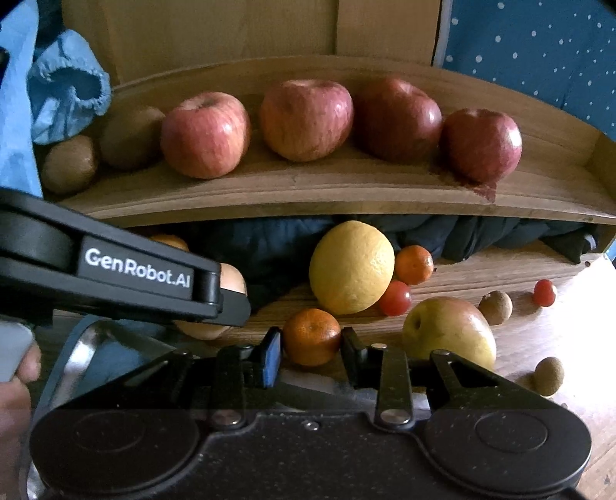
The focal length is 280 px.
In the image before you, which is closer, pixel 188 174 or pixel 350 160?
pixel 188 174

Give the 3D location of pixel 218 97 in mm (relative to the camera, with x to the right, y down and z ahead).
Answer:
(-62, -112, 164)

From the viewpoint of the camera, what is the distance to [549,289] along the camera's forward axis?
0.190 metres

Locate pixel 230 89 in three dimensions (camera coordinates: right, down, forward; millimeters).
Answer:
(-67, -147, 203)

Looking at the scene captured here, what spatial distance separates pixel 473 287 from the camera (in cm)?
21.6

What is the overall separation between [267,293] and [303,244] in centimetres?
4.4

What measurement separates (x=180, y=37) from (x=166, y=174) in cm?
13.3

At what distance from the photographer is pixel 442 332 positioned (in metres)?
0.141

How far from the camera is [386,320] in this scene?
199 millimetres

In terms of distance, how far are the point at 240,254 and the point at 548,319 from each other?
0.887 feet

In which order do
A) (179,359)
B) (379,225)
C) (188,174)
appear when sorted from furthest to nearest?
(379,225) → (188,174) → (179,359)

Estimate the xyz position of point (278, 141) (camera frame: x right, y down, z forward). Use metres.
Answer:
(-0.021, -0.083, 0.182)

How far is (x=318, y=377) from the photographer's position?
15.9 centimetres

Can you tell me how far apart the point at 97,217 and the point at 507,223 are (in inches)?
13.22

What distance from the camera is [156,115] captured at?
0.606 feet

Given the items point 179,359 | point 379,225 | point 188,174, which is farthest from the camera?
point 379,225

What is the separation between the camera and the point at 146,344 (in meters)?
0.169

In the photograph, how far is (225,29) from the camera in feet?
0.586

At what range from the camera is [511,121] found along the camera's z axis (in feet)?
0.529

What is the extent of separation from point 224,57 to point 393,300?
9.69 inches

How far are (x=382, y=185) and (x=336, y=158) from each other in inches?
1.69

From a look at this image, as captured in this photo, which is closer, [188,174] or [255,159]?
[188,174]
